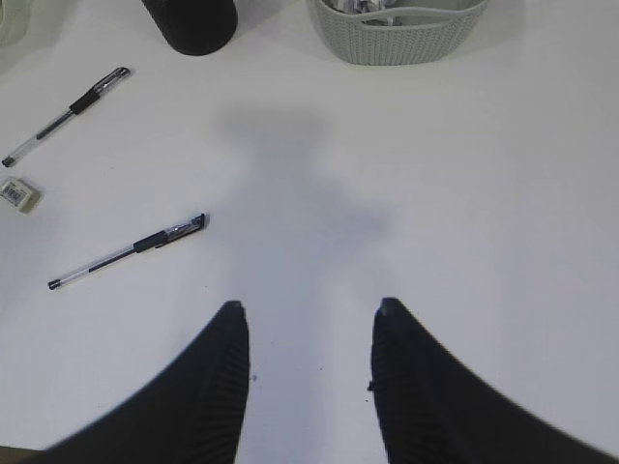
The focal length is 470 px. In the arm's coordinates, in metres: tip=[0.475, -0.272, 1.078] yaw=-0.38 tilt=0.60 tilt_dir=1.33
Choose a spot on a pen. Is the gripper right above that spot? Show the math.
Pen: at (168, 236)
Going straight down, the gripper lands at: (333, 299)
Error right in the image ≈ -0.147 m
Error up in the image ≈ 0.058 m
Image right, in the arm's axes = (cos(yaw), sin(yaw)) = (cos(-0.38), sin(-0.38)) = (0.929, -0.371)
Image up, in the arm's axes = (-sin(yaw), cos(yaw)) = (0.371, 0.929)
Move = error right × image right + error up × image up = -0.147 × (0.929, -0.371) + 0.058 × (0.371, 0.929) = (-0.115, 0.108) m
Target = tip + move = (0.475, -0.272) + (-0.115, 0.108) = (0.360, -0.164) m
Length of the move = √((-0.115)² + 0.108²) = 0.158 m
Lined up (within 0.02 m)? 0.158 ≥ 0.02, so no
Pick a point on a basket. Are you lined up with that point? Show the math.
Basket: at (427, 34)
Going straight down, the gripper lands at: (333, 299)
Error right in the image ≈ 0.083 m
Error up in the image ≈ 0.216 m
Image right, in the arm's axes = (cos(yaw), sin(yaw)) = (cos(-0.38), sin(-0.38)) = (0.929, -0.371)
Image up, in the arm's axes = (-sin(yaw), cos(yaw)) = (0.371, 0.929)
Move = error right × image right + error up × image up = 0.083 × (0.929, -0.371) + 0.216 × (0.371, 0.929) = (0.157, 0.170) m
Target = tip + move = (0.475, -0.272) + (0.157, 0.170) = (0.632, -0.102) m
Length of the move = √(0.157² + 0.170²) = 0.231 m
Lined up (within 0.02 m)? 0.231 ≥ 0.02, so no
